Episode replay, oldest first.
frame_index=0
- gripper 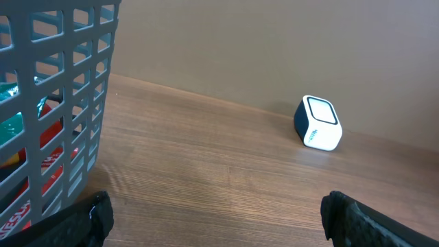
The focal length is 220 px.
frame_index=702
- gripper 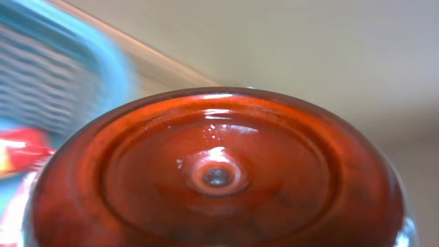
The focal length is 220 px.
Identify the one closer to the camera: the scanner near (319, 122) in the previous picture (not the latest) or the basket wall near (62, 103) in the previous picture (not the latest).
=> the basket wall
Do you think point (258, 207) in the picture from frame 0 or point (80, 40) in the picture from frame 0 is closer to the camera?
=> point (80, 40) in the picture from frame 0
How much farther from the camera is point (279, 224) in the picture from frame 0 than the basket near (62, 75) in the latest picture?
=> 0.062 metres
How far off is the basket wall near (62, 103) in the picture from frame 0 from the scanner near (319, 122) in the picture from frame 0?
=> 0.499 metres
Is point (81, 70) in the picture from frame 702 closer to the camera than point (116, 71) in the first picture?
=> yes
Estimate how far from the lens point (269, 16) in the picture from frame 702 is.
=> 0.497 metres
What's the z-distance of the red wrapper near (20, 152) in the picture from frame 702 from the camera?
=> 0.346 metres
